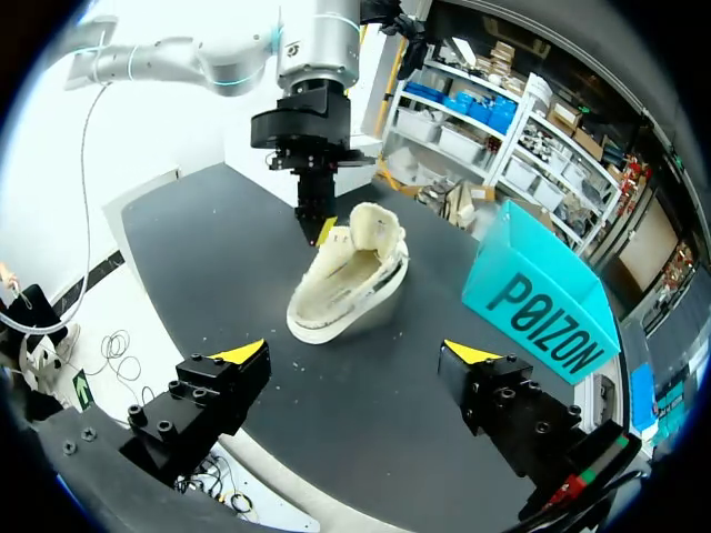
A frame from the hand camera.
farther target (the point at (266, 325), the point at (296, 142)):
point at (266, 325)
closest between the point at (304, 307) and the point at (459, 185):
point at (304, 307)
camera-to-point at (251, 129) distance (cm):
17.1
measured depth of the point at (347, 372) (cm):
28.8
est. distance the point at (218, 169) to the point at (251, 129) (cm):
54.3
